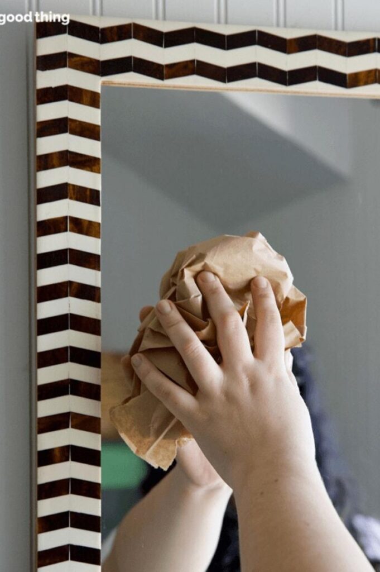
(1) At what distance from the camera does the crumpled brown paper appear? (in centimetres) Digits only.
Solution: 82.6
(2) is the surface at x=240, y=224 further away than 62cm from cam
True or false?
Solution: True
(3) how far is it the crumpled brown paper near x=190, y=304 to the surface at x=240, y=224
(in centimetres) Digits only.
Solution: 14.6
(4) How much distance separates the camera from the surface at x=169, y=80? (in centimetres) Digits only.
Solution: 93.6
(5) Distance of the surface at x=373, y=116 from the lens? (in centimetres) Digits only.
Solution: 97.1
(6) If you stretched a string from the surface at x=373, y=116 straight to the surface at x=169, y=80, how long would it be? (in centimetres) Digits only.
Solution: 19.5
